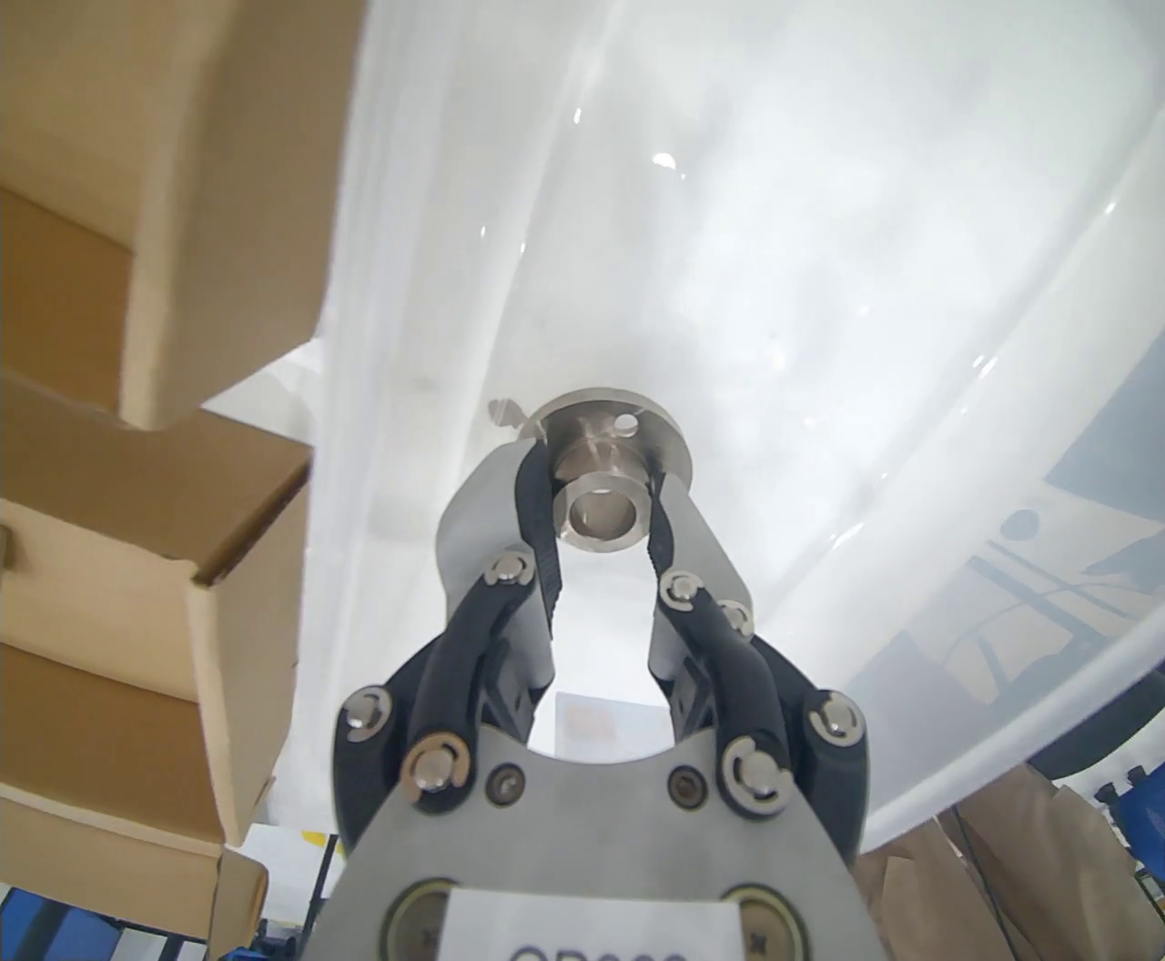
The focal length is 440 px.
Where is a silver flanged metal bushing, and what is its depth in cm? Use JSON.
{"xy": [601, 435], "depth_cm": 14.0}
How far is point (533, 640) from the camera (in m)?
0.095
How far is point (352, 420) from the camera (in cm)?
15.1
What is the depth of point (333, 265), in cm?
12.5
